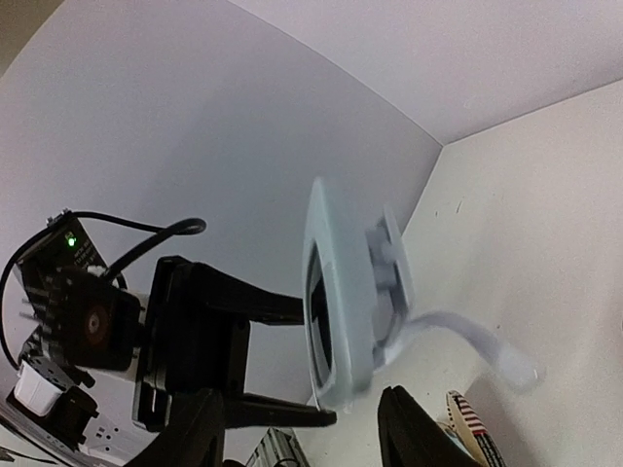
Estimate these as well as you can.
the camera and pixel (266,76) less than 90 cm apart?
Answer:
yep
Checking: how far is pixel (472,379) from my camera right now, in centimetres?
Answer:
approx. 32.3 cm
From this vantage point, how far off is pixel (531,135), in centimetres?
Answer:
approx. 43.4 cm
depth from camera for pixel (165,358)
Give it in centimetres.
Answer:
approx. 15.6 cm
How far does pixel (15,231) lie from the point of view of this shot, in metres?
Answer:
approx. 0.493 m
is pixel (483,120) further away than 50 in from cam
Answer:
nope
